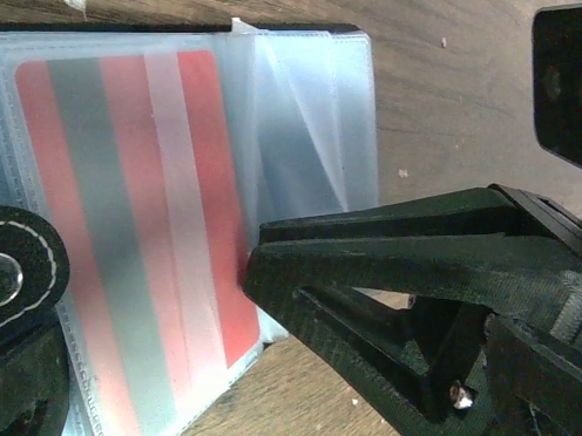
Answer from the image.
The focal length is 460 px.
wrist-cam end effector alignment to the red credit card at pixel (133, 191) (centimeters)	left: 3, then up: 3
TCP advance needed to reach the red credit card at pixel (133, 191) (centimeters)	2
